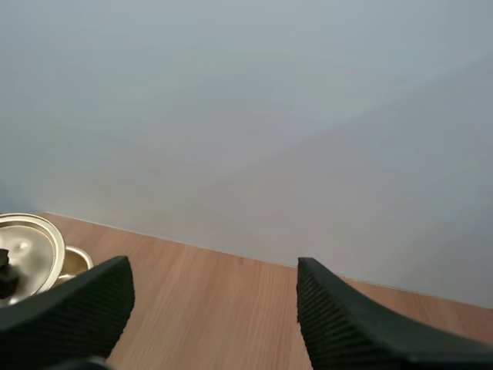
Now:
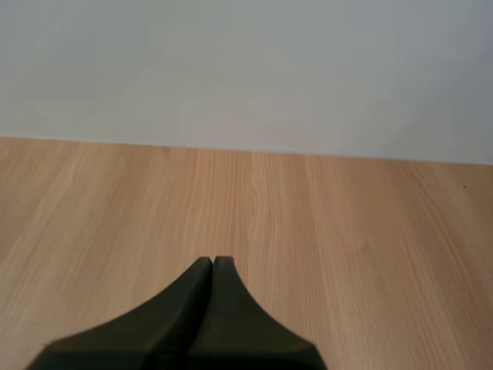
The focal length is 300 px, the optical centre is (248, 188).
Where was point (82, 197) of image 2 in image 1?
[185, 289]
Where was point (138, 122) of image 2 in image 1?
[226, 240]
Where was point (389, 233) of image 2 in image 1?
hidden
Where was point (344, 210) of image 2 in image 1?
hidden
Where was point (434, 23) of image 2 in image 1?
[430, 220]
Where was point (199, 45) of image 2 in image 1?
[277, 208]
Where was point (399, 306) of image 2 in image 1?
out of view
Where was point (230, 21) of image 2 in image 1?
[298, 200]
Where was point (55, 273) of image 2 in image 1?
[168, 341]
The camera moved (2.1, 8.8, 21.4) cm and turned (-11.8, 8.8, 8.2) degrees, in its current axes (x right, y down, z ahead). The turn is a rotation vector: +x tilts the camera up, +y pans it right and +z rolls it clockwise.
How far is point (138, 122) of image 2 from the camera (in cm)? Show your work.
Match in image 1: (226, 240)
Lens distortion: small
Corrected for the turn = (226, 240) rotated by (11.8, -8.8, -8.2) degrees = (183, 184)
Shift in y = 184 − 122 = 62 px
Pixels from centre = 184 − 188 = -4 px
Depth = (focal length × move down − pixels from centre × move ahead) ÷ shift = (300 × 8.8 − (-4) × 21.4) ÷ 62 = (2640 − (-85.6)) ÷ 62 = 2725.6 ÷ 62 = 44.0 cm
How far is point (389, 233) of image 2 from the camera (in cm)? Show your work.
Match in image 1: hidden, so can't triangulate
Depth by eye ≈ 38.0 cm
